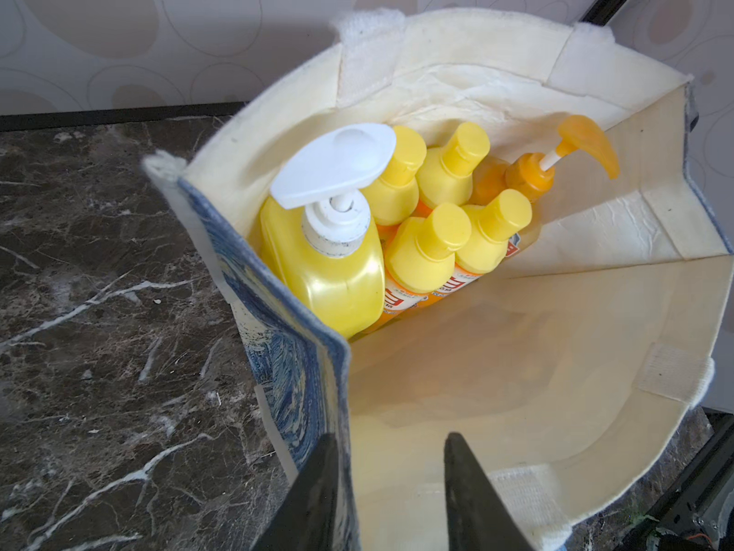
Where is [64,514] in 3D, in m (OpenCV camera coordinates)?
(-0.257, 0.191, 0.285)

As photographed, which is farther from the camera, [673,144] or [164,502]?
[164,502]

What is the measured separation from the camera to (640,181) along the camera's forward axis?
8.67 inches

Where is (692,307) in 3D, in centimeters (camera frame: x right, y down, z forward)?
(23.7, 2.2, 20.5)

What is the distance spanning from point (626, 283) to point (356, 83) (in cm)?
27.1

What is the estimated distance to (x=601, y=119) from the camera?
22.6 centimetres

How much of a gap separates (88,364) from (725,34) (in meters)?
0.920

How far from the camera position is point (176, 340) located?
344 millimetres

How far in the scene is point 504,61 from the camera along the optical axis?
19.0 centimetres

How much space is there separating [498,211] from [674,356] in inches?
6.23

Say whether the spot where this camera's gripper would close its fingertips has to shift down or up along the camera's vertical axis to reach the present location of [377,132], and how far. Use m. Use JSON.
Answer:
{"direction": "up", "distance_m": 0.105}

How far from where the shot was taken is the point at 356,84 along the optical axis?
0.500 feet

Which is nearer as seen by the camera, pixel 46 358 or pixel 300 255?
pixel 300 255

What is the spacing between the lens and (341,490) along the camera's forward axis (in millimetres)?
99

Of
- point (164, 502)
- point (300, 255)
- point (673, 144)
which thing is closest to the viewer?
point (300, 255)

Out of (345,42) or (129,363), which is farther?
(129,363)

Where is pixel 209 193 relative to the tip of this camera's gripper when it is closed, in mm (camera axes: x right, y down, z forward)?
(-61, -77, 16)

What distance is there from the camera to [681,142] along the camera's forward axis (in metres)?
0.199

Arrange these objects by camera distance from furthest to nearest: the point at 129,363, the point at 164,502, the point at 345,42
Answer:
the point at 129,363
the point at 164,502
the point at 345,42

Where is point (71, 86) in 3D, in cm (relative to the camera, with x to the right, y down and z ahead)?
(-34.4, -20.8, 38.9)

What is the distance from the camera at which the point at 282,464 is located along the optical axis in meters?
0.323

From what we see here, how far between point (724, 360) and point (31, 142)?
107.3 centimetres

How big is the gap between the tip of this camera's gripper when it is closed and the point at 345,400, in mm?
21

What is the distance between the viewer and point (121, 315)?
340 mm

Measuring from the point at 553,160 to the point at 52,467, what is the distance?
19.12 inches

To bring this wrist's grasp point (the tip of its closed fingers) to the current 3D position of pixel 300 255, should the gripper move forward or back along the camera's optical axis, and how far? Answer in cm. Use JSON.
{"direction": "forward", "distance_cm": 7.8}

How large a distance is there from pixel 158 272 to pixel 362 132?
0.331 m
